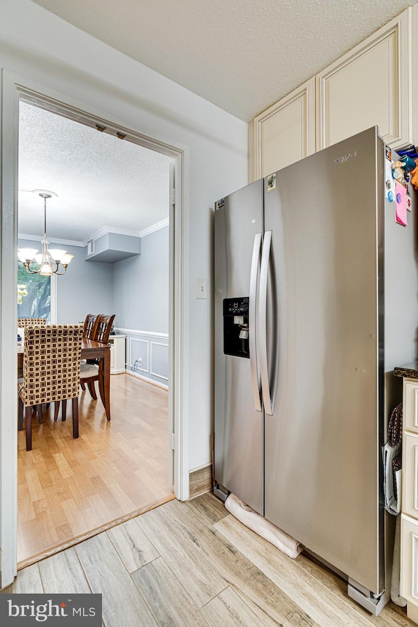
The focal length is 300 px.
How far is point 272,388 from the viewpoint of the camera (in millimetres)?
1441

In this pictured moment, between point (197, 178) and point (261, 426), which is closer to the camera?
point (261, 426)

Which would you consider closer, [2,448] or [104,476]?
[2,448]

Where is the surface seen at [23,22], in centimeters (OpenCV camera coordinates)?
(-78, -123, 128)

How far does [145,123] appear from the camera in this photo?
165cm

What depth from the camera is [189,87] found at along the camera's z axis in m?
1.80

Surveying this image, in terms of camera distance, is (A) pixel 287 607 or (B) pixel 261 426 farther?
(B) pixel 261 426

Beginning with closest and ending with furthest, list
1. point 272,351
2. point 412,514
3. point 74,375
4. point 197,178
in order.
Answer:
point 412,514, point 272,351, point 197,178, point 74,375

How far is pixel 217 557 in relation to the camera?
138cm

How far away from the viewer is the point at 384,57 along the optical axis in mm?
1389

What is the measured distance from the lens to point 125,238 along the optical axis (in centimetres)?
509

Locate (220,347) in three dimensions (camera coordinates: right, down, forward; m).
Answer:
(0.07, 0.20, 1.81)

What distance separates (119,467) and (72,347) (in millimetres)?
1112

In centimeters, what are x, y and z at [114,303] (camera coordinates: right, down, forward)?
(-195, -21, 627)

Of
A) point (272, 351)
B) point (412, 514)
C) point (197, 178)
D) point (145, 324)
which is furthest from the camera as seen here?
point (145, 324)

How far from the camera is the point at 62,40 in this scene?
138 centimetres

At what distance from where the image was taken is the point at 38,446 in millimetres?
2557

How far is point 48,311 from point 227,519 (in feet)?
17.1

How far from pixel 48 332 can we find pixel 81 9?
2.06 meters

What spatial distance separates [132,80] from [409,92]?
4.36ft

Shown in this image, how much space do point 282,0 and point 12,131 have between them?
1260 mm

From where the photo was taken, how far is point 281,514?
1.41 meters

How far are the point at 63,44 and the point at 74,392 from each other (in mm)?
2442
